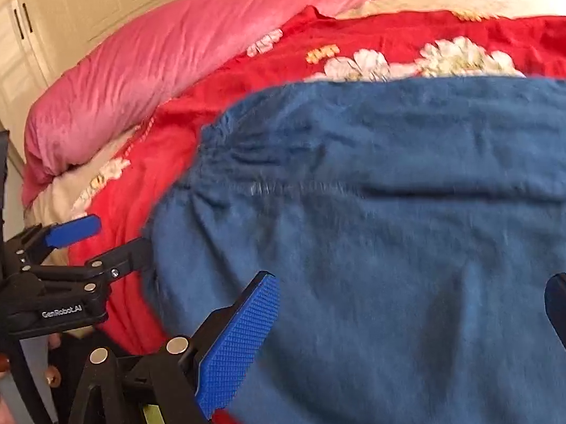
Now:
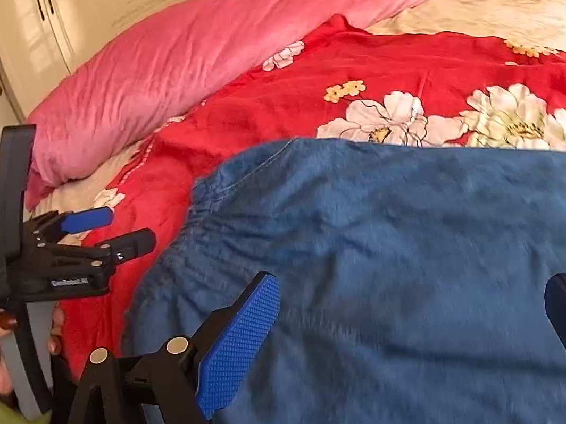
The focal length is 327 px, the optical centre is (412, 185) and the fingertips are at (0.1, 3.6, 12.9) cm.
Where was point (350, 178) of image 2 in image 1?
[332, 100]
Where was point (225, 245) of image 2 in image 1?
[234, 158]
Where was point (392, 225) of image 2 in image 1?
[367, 128]
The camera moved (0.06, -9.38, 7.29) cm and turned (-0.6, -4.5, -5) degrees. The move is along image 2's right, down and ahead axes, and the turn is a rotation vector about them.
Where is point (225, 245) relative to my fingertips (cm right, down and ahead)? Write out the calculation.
In image 1: (234, 158)
Lens distortion: too large to triangulate
Depth by eye ≈ 23.4 cm
Right of the camera ≈ -15.4 cm
Down from the camera ≈ 4.9 cm
From the fingertips = (right, down, depth) - fingertips = (-15.4, 4.9, 23.4) - (0.1, 3.6, 12.9) = (-15.5, 1.3, 10.5) cm
Between the fingers? no
